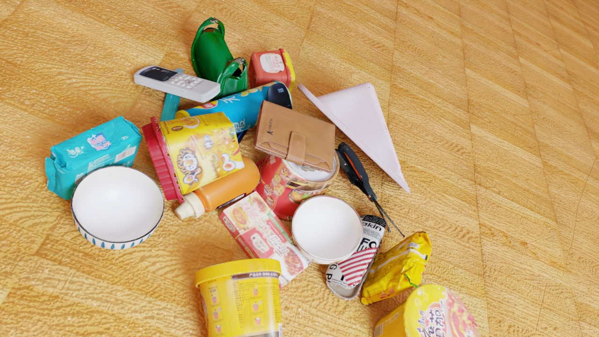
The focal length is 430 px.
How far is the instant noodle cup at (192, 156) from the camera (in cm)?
64.6
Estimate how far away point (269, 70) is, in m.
0.835
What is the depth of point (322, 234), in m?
0.664
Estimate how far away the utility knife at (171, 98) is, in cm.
78.1
